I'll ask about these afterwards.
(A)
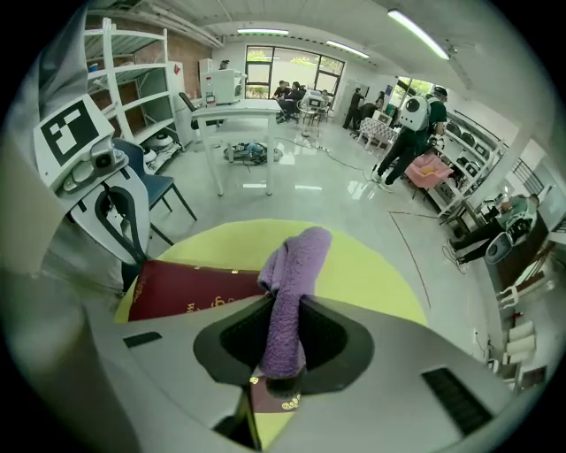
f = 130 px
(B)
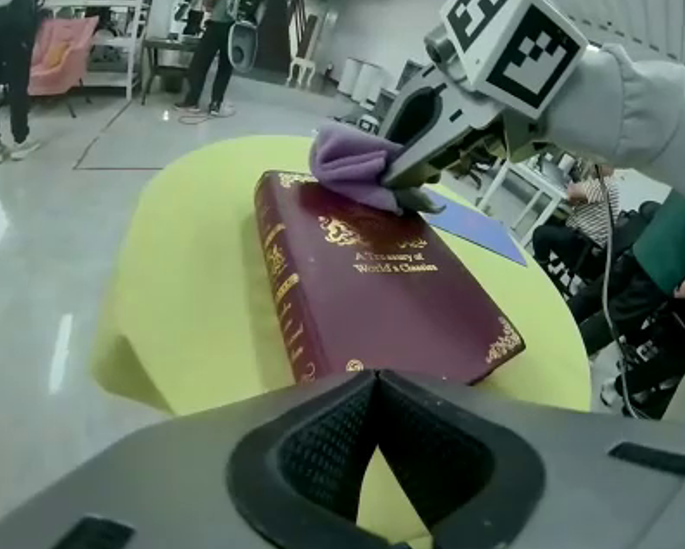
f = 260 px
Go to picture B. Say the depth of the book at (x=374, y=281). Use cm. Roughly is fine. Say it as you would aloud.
Seventeen centimetres
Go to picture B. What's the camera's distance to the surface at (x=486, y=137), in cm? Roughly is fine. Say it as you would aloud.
Seventeen centimetres
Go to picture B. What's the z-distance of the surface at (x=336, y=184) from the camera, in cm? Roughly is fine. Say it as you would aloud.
Twenty-three centimetres
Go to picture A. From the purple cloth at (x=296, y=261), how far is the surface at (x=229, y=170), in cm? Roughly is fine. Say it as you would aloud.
One hundred seventy-four centimetres
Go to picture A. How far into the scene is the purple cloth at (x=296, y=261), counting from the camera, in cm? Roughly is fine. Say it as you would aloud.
Ten centimetres
